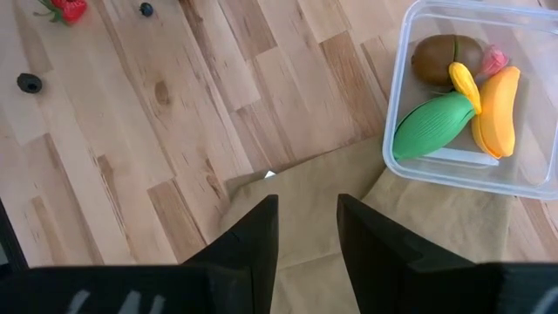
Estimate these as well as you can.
Euclidean pixel 466,100–pixel 117,176 (cm): 40.5
camera depth of pixel 260,71 (cm): 34.4
distance from pixel 316,212 to pixel 260,71 (cm): 18.1
pixel 181,118 depth from viewpoint (cm): 35.0
range to pixel 117,176 (cm): 35.4
